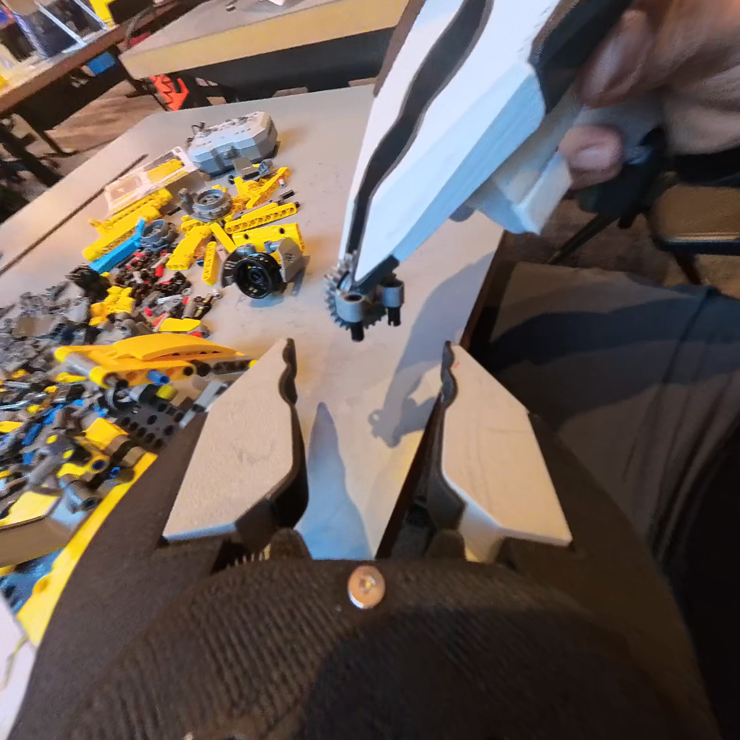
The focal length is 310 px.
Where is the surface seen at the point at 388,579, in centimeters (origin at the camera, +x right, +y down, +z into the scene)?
(0.3, 3.4, 5.1)

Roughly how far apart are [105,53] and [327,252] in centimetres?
207.6

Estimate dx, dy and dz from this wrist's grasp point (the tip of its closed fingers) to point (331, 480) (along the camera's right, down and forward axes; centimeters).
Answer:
(-2.0, 7.4, 1.2)

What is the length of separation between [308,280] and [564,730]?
0.25m

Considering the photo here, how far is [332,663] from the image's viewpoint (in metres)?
0.04

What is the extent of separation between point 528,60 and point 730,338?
28.4 cm

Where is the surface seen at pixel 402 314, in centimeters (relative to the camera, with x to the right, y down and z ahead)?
(2.2, -3.8, 21.0)

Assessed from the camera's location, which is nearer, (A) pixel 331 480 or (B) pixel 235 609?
(B) pixel 235 609

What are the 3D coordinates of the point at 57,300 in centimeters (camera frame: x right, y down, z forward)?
(-33.3, -7.4, 33.1)

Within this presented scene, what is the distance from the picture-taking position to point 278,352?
0.387 ft

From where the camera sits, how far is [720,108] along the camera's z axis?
0.12 m

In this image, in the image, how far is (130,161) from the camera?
0.51 m

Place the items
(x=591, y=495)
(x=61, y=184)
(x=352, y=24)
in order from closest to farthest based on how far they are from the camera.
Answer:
1. (x=591, y=495)
2. (x=352, y=24)
3. (x=61, y=184)

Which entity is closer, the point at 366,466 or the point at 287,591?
the point at 287,591

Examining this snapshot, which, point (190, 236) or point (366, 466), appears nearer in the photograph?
point (366, 466)

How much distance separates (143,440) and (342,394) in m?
0.11

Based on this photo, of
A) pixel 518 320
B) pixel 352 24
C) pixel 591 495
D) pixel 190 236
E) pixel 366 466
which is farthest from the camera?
pixel 352 24

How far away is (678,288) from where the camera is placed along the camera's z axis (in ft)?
0.89

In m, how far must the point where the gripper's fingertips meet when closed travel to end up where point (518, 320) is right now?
0.20

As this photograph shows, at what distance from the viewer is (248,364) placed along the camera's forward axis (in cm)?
18.6

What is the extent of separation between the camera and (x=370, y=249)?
95 millimetres

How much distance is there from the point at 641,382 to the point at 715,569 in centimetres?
12.1

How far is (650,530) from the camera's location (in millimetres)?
190

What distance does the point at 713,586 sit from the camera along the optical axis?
0.498 feet

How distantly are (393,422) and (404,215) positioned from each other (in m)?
0.11

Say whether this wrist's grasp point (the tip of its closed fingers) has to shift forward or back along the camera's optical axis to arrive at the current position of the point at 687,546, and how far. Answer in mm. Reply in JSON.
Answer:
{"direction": "forward", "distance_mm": 20}

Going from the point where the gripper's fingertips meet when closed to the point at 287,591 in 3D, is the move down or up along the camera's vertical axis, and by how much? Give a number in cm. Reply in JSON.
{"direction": "down", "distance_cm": 5.0}
